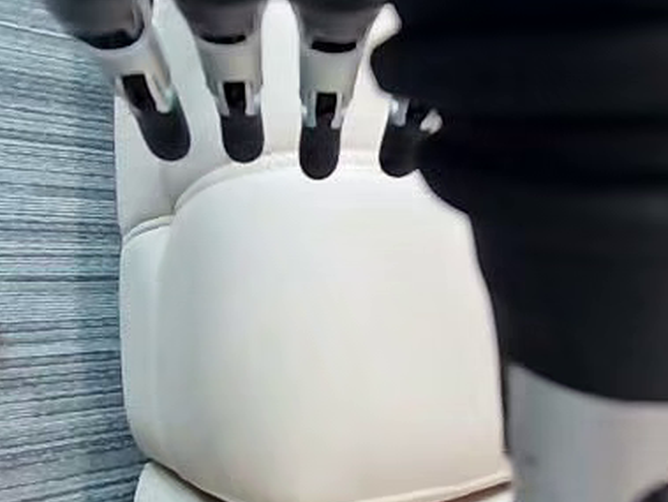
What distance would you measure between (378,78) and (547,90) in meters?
0.021

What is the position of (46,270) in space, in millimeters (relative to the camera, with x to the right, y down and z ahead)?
(-293, 20, 529)

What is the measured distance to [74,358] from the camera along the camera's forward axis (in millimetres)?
538

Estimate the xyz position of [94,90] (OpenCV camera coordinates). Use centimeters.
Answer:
(-25.8, -17.2, 56.8)

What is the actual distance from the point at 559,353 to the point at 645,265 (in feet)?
0.044

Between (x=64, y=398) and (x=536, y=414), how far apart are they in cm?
56.3

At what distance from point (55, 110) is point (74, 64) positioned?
5.5cm

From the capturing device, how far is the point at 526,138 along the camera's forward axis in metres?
0.057

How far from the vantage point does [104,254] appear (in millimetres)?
566

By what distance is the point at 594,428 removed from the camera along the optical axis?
0.208 feet

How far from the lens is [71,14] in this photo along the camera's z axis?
0.083m

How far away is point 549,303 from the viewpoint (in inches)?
2.33

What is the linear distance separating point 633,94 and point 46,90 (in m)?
0.608

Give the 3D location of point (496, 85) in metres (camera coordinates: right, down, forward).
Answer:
(0.017, -0.017, 0.056)

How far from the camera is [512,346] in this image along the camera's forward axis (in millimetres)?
67

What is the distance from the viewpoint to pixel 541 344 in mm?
62

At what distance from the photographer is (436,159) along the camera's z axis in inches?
2.61
